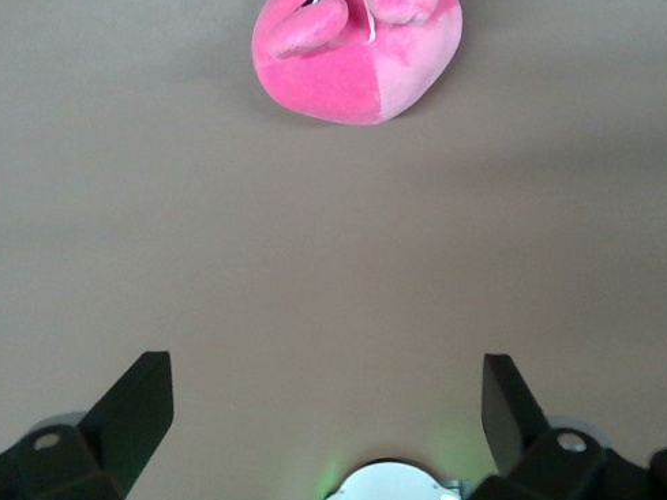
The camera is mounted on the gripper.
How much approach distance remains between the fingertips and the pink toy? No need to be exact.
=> 22 centimetres
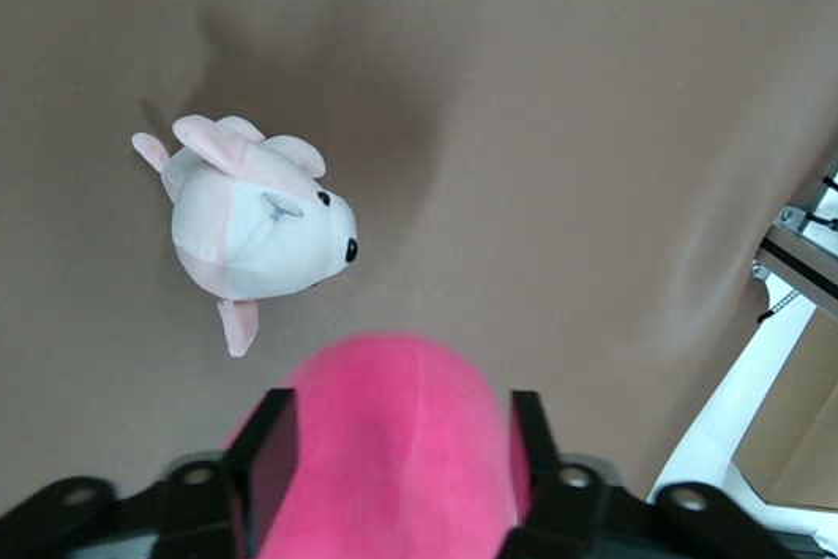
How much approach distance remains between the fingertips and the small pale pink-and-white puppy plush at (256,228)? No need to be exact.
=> 18 centimetres
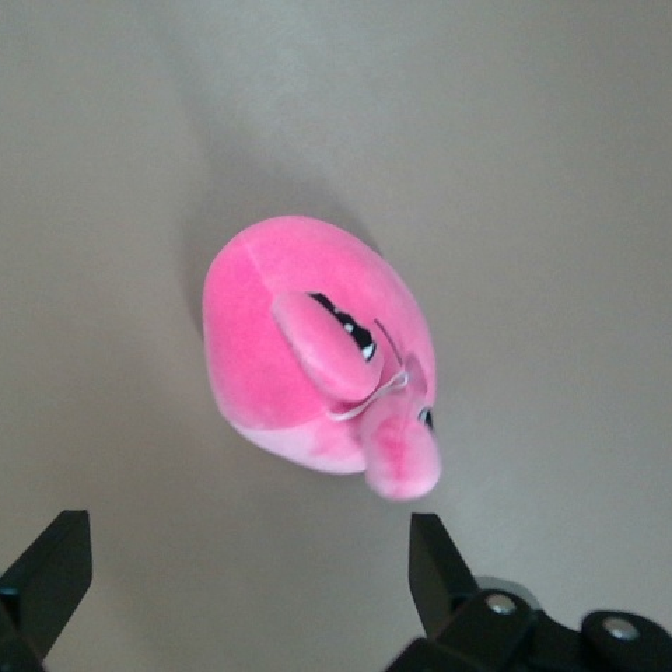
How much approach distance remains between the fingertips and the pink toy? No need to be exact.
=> 7 centimetres
